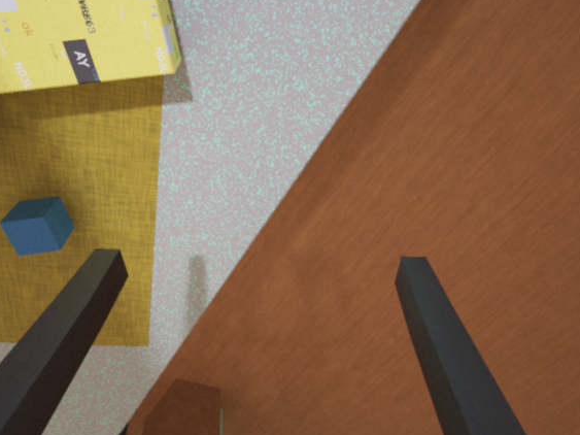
how far is pixel [557, 230] from pixel [357, 326] in real life
Answer:
0.81 metres.
Estimate the camera's range to the block seen at [37, 226].
Answer:
0.21 metres.
Which of the two, pixel [548, 388] or pixel [472, 278], is further from the camera?
Answer:
Pixel [548, 388].
Please tell me the depth of pixel [357, 326] as seen from the camera.
Answer:
1.46 metres.
Report the depth value at pixel [365, 300].
Answer:
1.38 metres.
